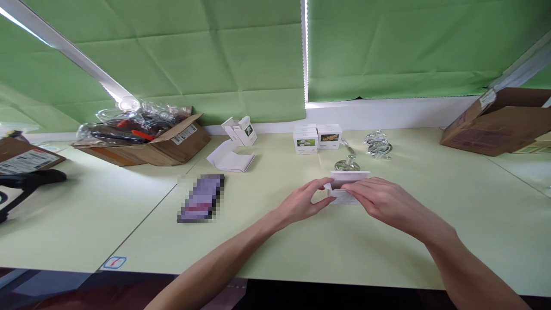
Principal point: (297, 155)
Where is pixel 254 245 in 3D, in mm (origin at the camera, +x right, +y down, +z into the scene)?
(-80, 223, 253)

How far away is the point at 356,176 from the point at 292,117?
0.39m

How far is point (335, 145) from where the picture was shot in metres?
0.50

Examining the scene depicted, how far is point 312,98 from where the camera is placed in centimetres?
56.2

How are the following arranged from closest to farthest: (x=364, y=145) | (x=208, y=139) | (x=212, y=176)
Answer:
1. (x=212, y=176)
2. (x=364, y=145)
3. (x=208, y=139)

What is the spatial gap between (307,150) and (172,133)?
432 mm

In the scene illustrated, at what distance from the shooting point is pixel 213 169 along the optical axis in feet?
1.59

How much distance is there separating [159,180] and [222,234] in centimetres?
37.8

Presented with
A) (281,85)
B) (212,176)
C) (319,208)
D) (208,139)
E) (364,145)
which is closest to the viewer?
(319,208)

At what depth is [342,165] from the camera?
410 mm

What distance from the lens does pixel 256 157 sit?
50.8 cm

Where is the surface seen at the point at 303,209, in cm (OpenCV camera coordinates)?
(1.0, 14.1, 26.5)

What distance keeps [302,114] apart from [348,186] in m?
0.41

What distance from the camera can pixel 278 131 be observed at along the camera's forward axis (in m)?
0.64

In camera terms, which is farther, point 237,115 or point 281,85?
point 237,115

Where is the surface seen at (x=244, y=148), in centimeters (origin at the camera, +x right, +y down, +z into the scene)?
(-22.0, -3.3, 56.2)

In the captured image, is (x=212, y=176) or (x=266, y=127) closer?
(x=212, y=176)

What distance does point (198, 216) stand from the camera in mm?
332

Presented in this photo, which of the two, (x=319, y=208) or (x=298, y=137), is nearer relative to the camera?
(x=319, y=208)

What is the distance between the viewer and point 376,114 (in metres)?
0.53

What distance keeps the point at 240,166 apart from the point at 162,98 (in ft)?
1.55

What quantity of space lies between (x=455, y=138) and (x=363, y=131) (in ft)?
0.94

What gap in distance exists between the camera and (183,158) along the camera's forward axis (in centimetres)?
49.8
